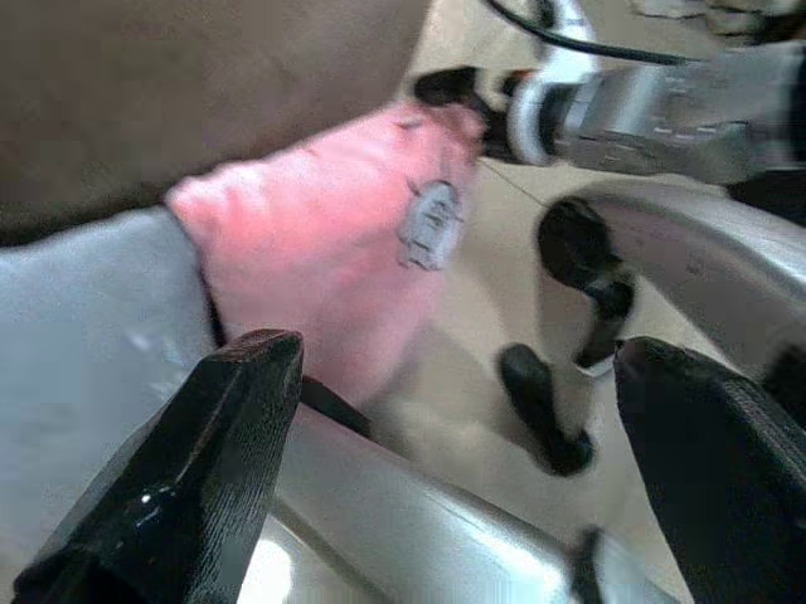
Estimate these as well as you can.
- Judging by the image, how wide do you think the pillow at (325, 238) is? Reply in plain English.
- Side to side, the width of the pillow at (325, 238) is about 21.4 cm.
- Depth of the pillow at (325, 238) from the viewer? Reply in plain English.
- The camera sees the pillow at (325, 238) at a depth of 36.3 cm.
